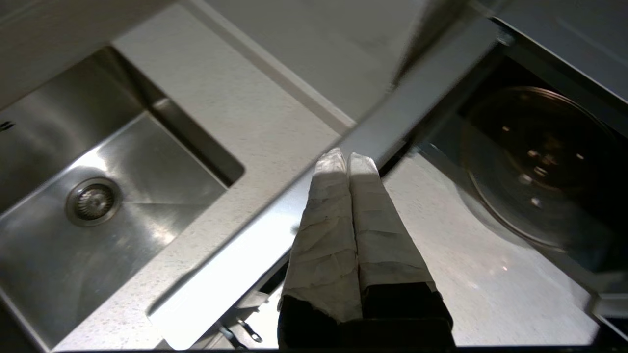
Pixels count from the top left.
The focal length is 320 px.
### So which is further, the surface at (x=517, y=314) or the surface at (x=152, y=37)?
the surface at (x=152, y=37)

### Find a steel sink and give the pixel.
(x=93, y=195)

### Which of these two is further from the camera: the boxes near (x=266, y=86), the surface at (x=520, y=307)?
no boxes in this image

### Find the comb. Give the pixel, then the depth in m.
not in this picture

